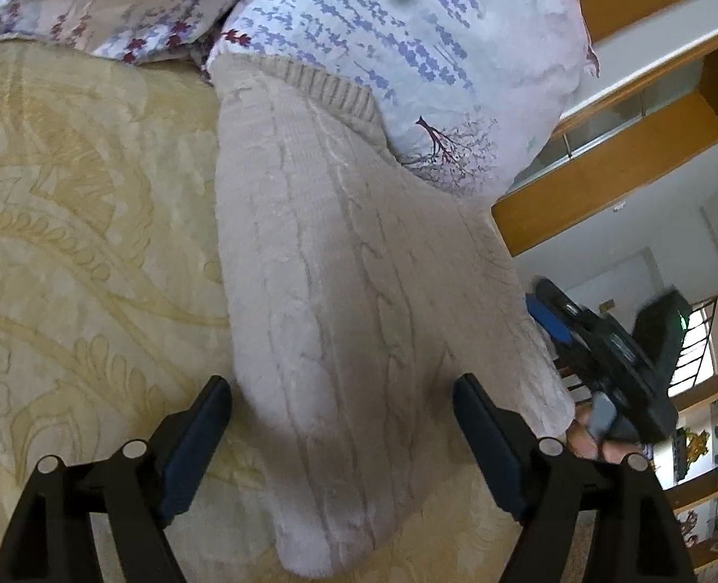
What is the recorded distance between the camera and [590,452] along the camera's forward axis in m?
0.206

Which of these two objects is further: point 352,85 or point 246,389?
point 352,85

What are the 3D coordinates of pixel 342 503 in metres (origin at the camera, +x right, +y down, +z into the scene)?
(-0.004, 0.067, 0.092)

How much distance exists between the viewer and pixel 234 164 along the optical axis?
13.2 cm

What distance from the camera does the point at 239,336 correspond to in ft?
0.378

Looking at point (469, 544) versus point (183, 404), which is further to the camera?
point (469, 544)

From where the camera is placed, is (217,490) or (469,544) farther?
(469,544)

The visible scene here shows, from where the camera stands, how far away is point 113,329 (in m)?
0.096

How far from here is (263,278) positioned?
0.372 feet

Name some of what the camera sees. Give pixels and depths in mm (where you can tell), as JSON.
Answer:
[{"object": "floral pillow", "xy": [401, 34], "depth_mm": 182}, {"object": "yellow patterned bedspread", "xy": [43, 243]}, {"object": "cream cable-knit garment", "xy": [346, 276]}]

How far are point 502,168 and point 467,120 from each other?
0.315ft

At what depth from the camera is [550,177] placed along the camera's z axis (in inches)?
58.69

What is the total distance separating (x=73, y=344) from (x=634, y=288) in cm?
493.2

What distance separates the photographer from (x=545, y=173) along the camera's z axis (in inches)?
59.25

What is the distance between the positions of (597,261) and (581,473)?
169.51 inches

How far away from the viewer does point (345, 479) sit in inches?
3.74

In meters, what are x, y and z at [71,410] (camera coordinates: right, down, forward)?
(-0.091, 0.038, 0.073)

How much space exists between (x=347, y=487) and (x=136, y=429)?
7.3cm
